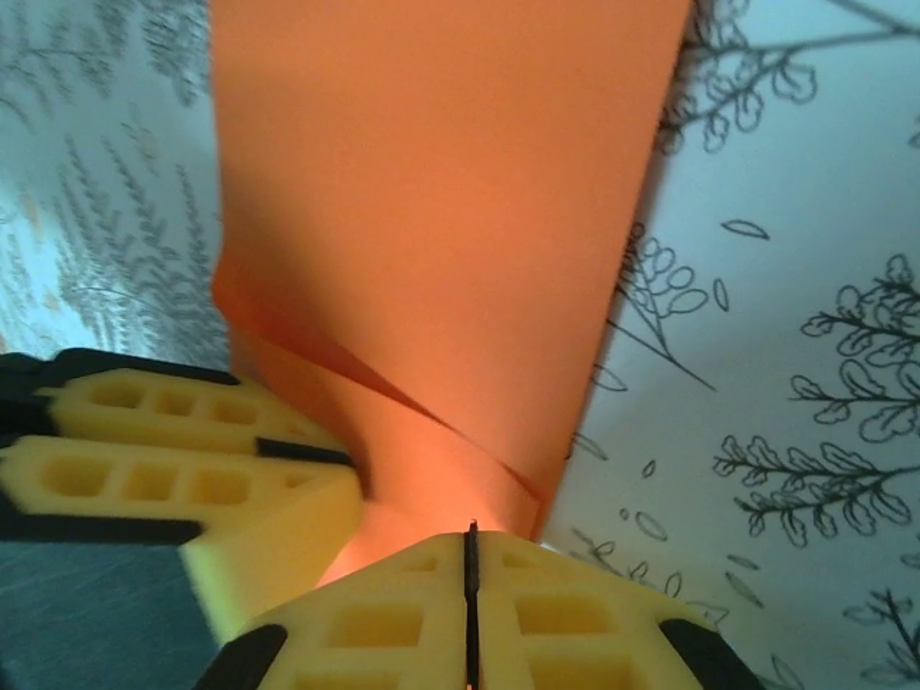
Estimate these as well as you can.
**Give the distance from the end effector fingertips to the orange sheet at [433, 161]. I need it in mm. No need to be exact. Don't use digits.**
Sixty-four millimetres

